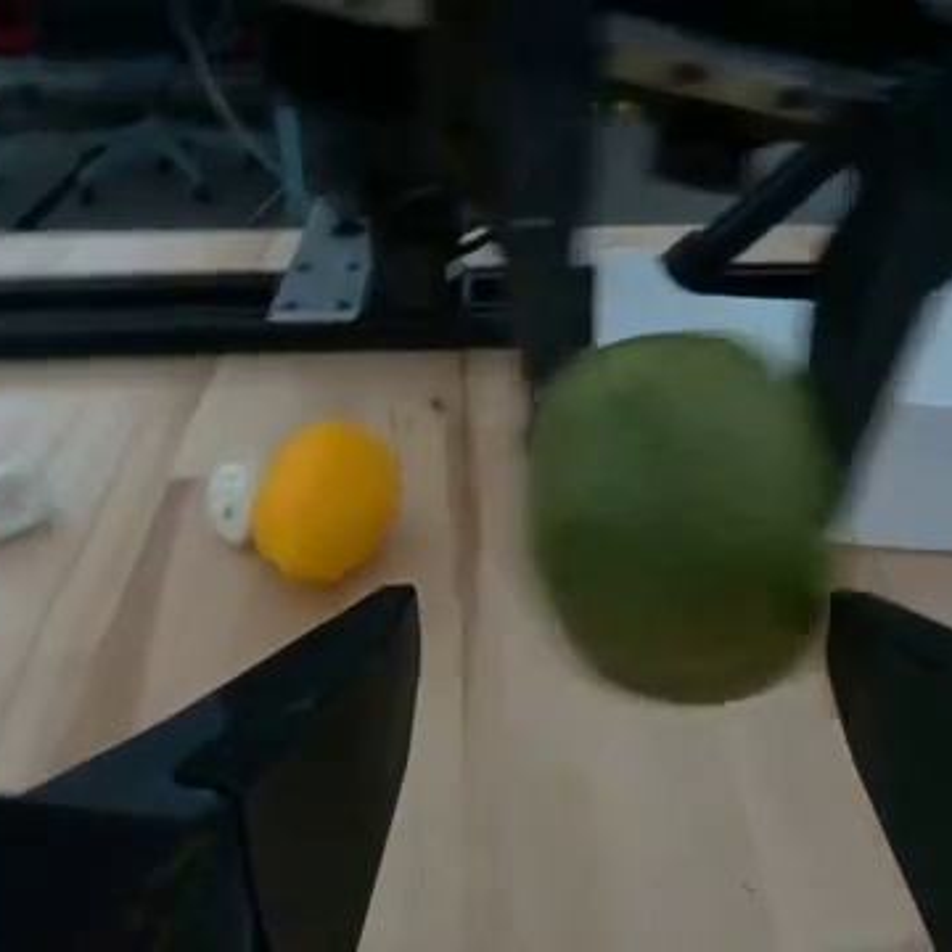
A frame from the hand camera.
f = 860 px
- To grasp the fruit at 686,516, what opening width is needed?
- about 3.6 centimeters
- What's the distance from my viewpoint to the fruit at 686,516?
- about 9.7 centimeters
